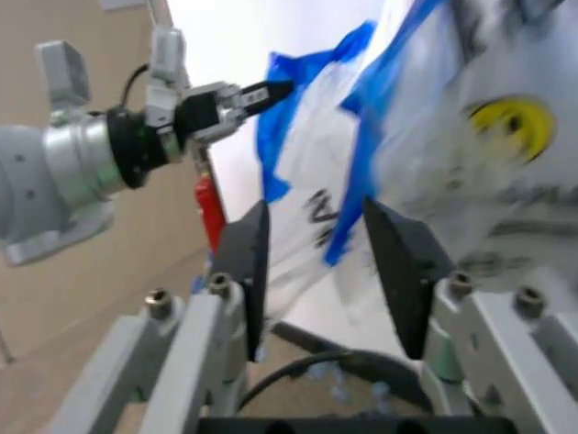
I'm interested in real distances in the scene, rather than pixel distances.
From pixel [113, 297] to pixel [218, 163] it is 1.62 m.
Pixel [102, 298] appears at a camera distance of 1.98 m.
The Euclidean distance from pixel [102, 298] to pixel [83, 269] measures 0.20 m.
A string stretched from pixel [335, 350] to pixel [20, 48] would measure 2.14 m.
